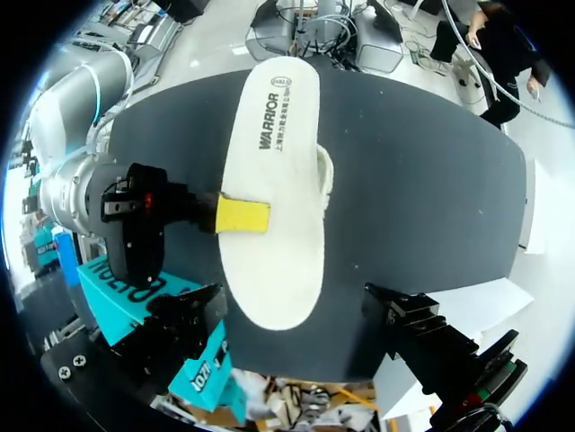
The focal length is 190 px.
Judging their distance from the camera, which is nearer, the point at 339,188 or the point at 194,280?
the point at 339,188

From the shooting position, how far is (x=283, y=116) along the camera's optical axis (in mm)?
133

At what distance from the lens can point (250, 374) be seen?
1.146 m

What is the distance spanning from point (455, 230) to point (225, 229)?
37.5 cm

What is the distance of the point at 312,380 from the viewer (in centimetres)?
37.1

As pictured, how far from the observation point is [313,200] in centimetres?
14.0

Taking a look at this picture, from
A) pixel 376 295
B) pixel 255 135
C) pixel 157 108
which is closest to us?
pixel 376 295

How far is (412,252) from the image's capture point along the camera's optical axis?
28.0 cm

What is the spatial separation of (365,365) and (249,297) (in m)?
0.404

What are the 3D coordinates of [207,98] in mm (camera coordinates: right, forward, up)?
(-161, 263, 226)

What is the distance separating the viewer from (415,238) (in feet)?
0.902

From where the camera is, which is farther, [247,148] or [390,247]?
[390,247]

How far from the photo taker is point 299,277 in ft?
0.488

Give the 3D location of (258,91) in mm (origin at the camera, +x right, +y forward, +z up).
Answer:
(-32, 130, 111)

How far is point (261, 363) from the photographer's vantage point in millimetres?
371

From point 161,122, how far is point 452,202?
0.586 metres

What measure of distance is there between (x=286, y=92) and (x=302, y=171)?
0.072 m

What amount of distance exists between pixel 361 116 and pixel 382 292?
0.259m

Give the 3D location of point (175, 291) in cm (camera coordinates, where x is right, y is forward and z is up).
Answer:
(-22.8, 29.1, -12.9)

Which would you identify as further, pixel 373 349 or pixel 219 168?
pixel 373 349

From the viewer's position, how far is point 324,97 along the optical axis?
0.808 feet

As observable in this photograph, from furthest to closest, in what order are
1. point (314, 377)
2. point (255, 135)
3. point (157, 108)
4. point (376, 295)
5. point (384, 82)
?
1. point (314, 377)
2. point (157, 108)
3. point (384, 82)
4. point (255, 135)
5. point (376, 295)

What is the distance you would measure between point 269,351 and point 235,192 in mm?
383
